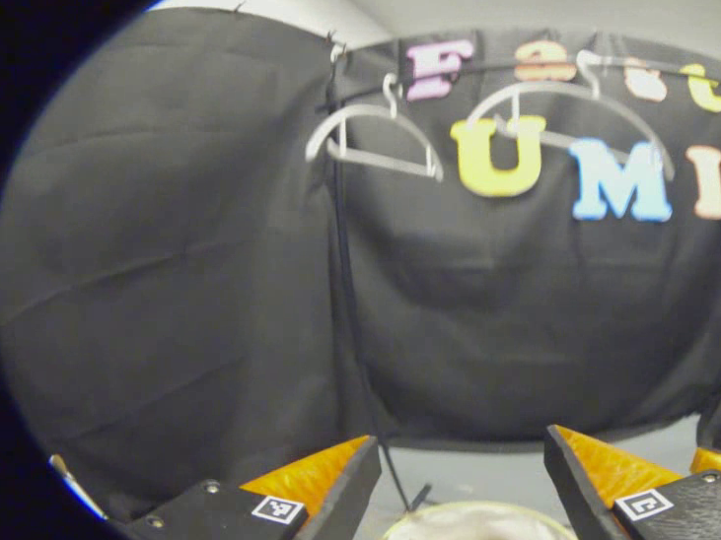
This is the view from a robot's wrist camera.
**If you stretched a string from the point at (212, 209) straight to the point at (327, 395), how long would it be? Answer in a sentence.**
As the crow flies, the point at (212, 209) to the point at (327, 395) is 34.8 inches.

**So is the point at (384, 194) further from the camera than 20 inches, would you say?**
Yes.

**Which one is more in the foreground, the point at (222, 439) or the point at (327, 395)? Answer in a sentence.**
Between the point at (327, 395) and the point at (222, 439), the nearer to the camera turns out to be the point at (222, 439).

**Estimate the camera's range to the point at (564, 110). Answer in a sentence.**
The distance between the lens and the point at (564, 110) is 30.8 inches.

